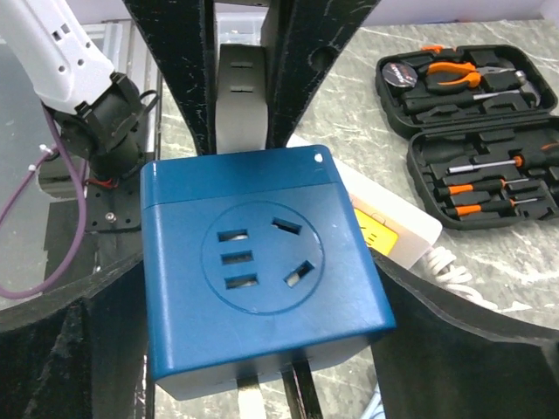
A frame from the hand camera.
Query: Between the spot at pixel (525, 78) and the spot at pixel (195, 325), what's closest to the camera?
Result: the spot at pixel (195, 325)
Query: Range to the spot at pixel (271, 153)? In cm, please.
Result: 11.4 centimetres
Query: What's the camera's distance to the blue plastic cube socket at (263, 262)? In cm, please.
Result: 9.5 centimetres
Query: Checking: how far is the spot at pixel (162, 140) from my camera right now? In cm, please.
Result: 53.2 centimetres
